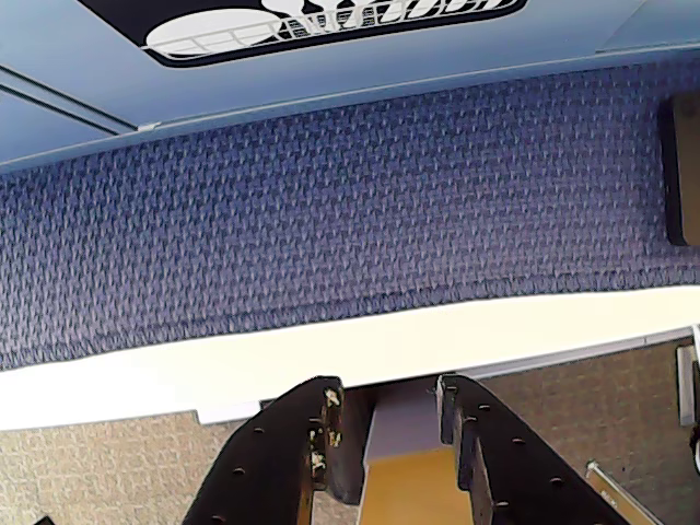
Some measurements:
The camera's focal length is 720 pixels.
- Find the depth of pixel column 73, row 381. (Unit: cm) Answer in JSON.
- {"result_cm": 30}
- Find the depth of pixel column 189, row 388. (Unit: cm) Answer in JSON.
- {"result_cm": 30}
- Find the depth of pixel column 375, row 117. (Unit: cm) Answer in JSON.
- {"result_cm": 27}
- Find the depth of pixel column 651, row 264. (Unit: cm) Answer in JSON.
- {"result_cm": 28}
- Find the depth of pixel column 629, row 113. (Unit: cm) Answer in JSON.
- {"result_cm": 27}
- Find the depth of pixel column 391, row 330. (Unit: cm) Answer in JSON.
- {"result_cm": 30}
